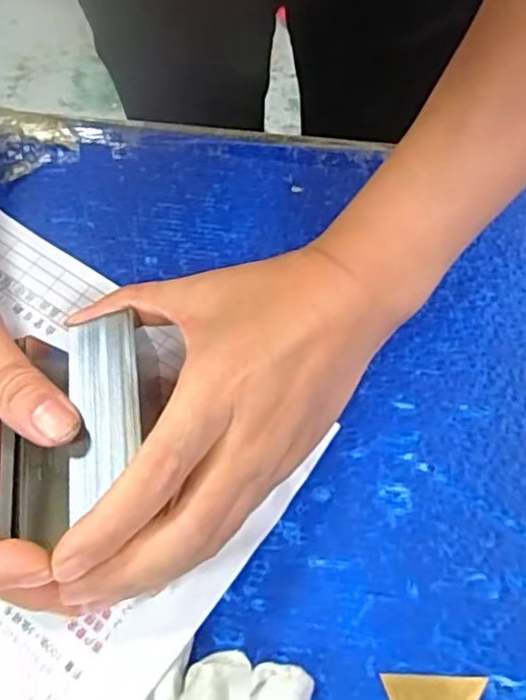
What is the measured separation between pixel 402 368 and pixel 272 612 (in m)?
0.12

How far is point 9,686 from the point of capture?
0.25 metres

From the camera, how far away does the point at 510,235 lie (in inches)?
12.81

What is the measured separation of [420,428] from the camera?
289mm

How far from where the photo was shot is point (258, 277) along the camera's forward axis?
26.3 cm

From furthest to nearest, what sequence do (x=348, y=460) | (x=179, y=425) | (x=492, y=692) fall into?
1. (x=348, y=460)
2. (x=492, y=692)
3. (x=179, y=425)

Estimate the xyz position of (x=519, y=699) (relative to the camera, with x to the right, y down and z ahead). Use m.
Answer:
(0.091, 0.124, 0.247)

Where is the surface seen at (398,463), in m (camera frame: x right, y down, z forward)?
(0.057, 0.047, 0.284)

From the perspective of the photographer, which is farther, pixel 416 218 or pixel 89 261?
pixel 89 261

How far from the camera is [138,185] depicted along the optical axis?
0.35 metres

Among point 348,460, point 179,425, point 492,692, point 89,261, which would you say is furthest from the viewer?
point 89,261

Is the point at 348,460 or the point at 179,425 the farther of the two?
the point at 348,460

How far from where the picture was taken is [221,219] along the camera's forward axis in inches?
13.36

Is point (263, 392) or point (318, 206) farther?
point (318, 206)

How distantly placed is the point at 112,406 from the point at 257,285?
0.240ft

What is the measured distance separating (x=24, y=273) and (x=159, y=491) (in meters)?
0.17

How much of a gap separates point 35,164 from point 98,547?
9.22 inches

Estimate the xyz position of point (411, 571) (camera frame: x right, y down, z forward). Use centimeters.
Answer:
(5.8, 8.6, 26.7)

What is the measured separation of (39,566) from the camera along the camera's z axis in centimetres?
21.8

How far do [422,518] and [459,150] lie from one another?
0.486 ft

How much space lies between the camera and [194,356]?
0.780 feet

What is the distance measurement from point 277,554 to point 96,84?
4.521 ft

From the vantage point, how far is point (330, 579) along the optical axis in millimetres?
267
